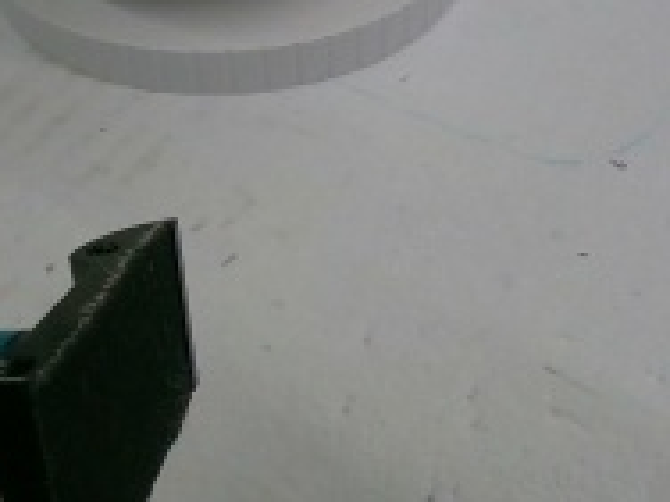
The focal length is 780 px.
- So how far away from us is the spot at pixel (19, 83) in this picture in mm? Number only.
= 246
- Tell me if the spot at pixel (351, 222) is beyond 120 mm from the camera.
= yes
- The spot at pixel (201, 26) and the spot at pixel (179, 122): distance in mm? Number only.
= 32
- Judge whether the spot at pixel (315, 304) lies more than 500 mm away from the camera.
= no
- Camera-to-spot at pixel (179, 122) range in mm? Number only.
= 232
